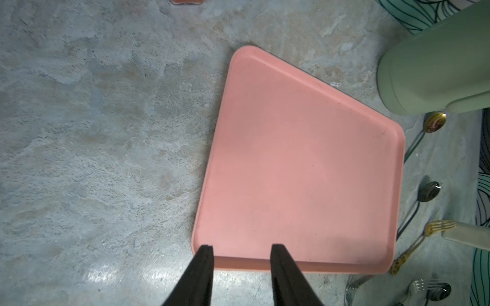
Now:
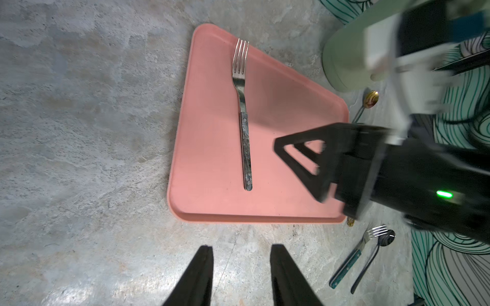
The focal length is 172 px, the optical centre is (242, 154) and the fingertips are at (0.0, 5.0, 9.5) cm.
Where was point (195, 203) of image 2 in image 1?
[219, 245]
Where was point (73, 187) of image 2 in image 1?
[102, 226]
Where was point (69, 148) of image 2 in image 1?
[100, 186]
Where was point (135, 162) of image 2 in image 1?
[162, 200]
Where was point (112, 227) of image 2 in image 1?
[136, 267]
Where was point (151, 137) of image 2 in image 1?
[180, 172]
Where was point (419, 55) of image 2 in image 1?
out of view
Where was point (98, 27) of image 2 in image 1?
[135, 57]
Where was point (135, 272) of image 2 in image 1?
out of view
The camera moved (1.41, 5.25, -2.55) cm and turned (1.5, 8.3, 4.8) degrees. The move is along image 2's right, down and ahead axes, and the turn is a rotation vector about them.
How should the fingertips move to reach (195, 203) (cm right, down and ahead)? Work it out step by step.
In image 1: (219, 245)
Lens distortion: small
Without the rotation = (219, 245) rotated by (-1.5, -8.3, -4.8) degrees = (201, 256)
Shift in y = 256 - 203 = 53 px
Pixels from centre = 256 - 154 = 102 px
Depth = (focal length * move down - pixels from centre * move ahead) / shift = (172 * 5.25 - 102 * (-2.55)) / 53 = (903 - (-260.1)) / 53 = 1163.1 / 53 = 21.9 cm
Right of the camera ~ -6.1 cm
Down from the camera ~ 5.9 cm
Offset = (right, down, depth) - fingertips = (-6.1, 5.9, 21.9) - (0.0, 5.0, 9.5) = (-6.1, 0.9, 12.4) cm
Between the fingers? no
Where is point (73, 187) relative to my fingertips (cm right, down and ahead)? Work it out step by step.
In image 1: (102, 226)
Lens distortion: small
Without the rotation = (102, 226) rotated by (-1.5, -8.3, -4.8) degrees = (61, 257)
Shift in y = 257 - 187 = 70 px
Pixels from centre = 257 - 154 = 103 px
Depth = (focal length * move down - pixels from centre * move ahead) / shift = (172 * 5.25 - 103 * (-2.55)) / 70 = (903 - (-262.65)) / 70 = 1165.65 / 70 = 16.7 cm
Right of the camera = (x - centre x) * depth / focal length = (73 - 242) * 16.7 / 172 = -16.4 cm
Down from the camera = (y - centre y) * depth / focal length = (187 - 154) * 16.7 / 172 = 3.2 cm
Offset = (right, down, depth) - fingertips = (-16.4, 3.2, 16.7) - (0.0, 5.0, 9.5) = (-16.4, -1.8, 7.2) cm
Between the fingers? no
